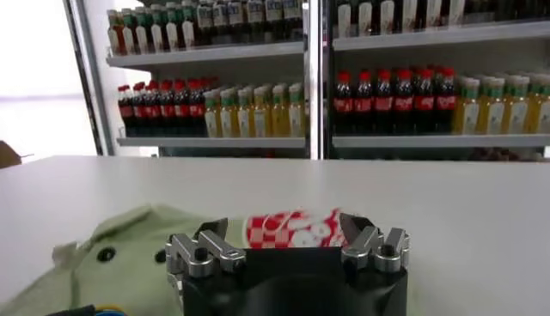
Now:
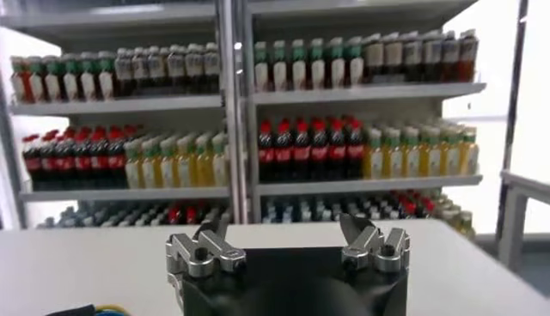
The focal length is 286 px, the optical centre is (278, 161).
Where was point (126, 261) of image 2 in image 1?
[232, 183]
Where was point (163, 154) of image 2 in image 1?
[240, 103]
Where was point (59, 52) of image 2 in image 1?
[142, 5]
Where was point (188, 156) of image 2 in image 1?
[264, 106]
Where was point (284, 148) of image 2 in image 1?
[365, 98]
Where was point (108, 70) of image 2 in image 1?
[190, 19]
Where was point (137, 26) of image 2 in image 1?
out of view
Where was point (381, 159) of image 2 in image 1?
[477, 111]
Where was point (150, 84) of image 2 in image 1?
[230, 32]
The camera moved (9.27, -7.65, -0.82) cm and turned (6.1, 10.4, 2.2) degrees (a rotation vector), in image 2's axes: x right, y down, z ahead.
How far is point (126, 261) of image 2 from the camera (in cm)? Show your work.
In image 1: (232, 183)
Lens distortion: small
With the camera's turn undone = (232, 183) rotated by (-6.1, -10.4, -2.2) degrees = (177, 219)
Parallax in x = 177 - 126 = 51 px
Pixels from centre = 177 - 278 = -101 px
Depth = (focal length * move right - pixels from centre * move ahead) / parallax = (286 * 9.27 - (-101) * (-0.82)) / 51 = (2651.22 - 82.82) / 51 = 2568.4 / 51 = 50.4 cm
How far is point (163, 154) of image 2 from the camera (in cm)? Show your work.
In image 1: (240, 103)
Lens distortion: small
With the camera's turn undone = (240, 103) rotated by (-6.1, -10.4, -2.2) degrees = (185, 135)
Parallax in x = 185 - 163 = 22 px
Pixels from centre = 185 - 278 = -93 px
Depth = (focal length * move right - pixels from centre * move ahead) / parallax = (286 * 9.27 - (-93) * (-0.82)) / 22 = (2651.22 - 76.26) / 22 = 2574.96 / 22 = 117.0 cm
